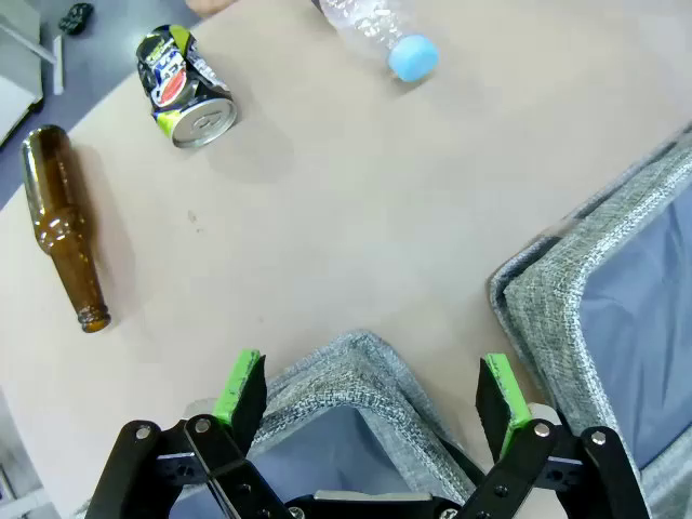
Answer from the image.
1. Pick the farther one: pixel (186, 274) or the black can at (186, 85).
Pixel (186, 274)
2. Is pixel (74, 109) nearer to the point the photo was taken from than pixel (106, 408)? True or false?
False
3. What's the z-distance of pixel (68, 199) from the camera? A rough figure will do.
Approx. 26 cm
